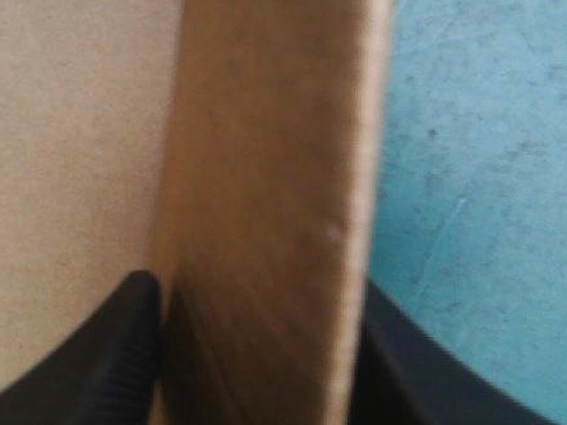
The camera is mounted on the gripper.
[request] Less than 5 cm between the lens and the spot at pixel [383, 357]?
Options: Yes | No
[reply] No
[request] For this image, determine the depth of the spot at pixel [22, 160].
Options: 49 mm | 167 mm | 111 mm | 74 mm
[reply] 167 mm
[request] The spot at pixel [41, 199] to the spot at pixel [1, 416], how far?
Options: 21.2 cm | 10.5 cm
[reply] 10.5 cm
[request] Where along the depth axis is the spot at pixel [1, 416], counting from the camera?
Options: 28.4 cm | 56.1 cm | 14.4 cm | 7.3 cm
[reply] 7.3 cm
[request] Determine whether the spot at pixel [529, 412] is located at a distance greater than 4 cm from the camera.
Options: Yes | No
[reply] Yes
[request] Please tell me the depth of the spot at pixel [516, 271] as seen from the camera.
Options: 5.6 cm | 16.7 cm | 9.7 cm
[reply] 16.7 cm
